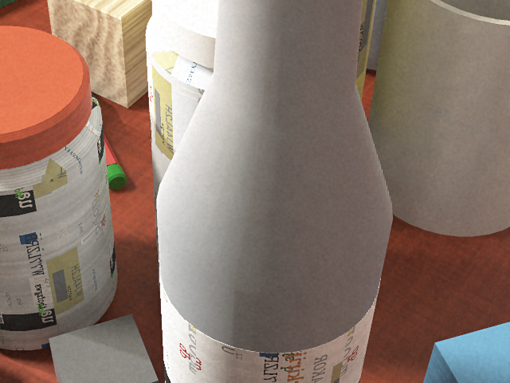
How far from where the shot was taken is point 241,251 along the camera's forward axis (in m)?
0.213

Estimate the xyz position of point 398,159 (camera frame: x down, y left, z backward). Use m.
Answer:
(-0.014, -0.063, -0.408)

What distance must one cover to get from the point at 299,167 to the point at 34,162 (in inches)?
5.10

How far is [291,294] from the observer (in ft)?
0.712

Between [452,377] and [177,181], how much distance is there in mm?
142

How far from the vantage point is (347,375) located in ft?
0.841

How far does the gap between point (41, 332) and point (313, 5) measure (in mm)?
217

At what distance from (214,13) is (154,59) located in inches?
1.08

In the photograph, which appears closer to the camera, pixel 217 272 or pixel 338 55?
pixel 338 55

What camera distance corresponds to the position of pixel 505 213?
41.6cm

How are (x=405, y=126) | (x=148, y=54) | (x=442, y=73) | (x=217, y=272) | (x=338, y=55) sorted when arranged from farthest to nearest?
(x=405, y=126) > (x=442, y=73) > (x=148, y=54) > (x=217, y=272) > (x=338, y=55)

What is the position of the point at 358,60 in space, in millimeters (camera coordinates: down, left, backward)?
(-53, -42, -376)

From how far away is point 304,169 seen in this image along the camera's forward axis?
0.669 feet

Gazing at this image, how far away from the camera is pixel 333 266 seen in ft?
0.713

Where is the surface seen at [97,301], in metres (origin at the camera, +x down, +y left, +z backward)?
(0.043, 0.061, -0.366)

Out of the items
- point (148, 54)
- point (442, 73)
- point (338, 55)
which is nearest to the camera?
point (338, 55)

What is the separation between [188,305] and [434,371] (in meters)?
0.129

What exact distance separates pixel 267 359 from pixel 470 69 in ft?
0.564

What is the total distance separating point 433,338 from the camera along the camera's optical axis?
1.248 ft

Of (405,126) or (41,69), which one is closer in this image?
(41,69)

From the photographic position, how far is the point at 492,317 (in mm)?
389

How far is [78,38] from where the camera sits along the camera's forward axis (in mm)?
463
